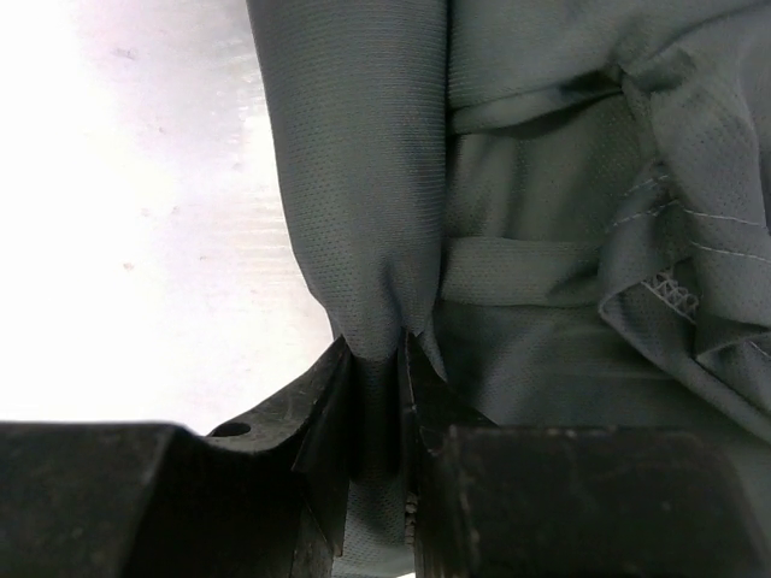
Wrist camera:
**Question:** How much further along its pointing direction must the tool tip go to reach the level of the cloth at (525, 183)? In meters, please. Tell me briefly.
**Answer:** The cloth: 0.025 meters.

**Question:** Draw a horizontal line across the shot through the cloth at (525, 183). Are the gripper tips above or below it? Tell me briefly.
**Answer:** In the shot, the gripper tips are below the cloth at (525, 183).

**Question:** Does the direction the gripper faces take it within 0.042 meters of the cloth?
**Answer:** No

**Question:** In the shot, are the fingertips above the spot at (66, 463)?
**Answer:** Yes.

